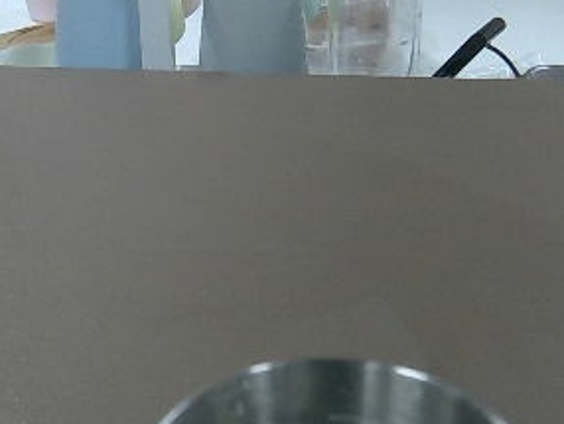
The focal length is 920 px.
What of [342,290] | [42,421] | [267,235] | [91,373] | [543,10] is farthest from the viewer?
[543,10]

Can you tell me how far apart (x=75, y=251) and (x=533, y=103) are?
27.1 centimetres

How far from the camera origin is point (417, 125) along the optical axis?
48.9cm

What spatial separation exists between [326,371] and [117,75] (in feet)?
1.511

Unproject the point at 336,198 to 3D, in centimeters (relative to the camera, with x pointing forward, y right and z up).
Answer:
(41.9, 2.4, 0.6)

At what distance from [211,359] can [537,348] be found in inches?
4.38

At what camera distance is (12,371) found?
30.7cm

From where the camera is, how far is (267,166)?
1.471ft

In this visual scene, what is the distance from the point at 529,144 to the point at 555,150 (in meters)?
0.012

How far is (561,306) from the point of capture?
0.343 meters

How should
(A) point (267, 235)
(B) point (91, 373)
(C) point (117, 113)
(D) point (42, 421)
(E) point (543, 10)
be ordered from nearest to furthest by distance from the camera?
(D) point (42, 421) → (B) point (91, 373) → (A) point (267, 235) → (C) point (117, 113) → (E) point (543, 10)

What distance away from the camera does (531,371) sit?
30.9 centimetres

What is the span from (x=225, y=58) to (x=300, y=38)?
0.052m

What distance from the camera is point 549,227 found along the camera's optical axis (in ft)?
1.295

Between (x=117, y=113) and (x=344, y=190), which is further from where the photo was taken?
(x=117, y=113)

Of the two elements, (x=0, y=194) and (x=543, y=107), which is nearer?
(x=0, y=194)

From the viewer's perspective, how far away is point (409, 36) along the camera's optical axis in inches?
23.76

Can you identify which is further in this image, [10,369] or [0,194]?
[0,194]

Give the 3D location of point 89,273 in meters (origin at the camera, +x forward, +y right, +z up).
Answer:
(0.364, -0.077, -0.025)

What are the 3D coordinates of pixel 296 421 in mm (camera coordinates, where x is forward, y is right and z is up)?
(126, 2, -29)

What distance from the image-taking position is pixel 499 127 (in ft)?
1.594

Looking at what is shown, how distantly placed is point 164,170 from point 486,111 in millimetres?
179

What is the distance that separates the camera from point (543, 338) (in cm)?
32.6
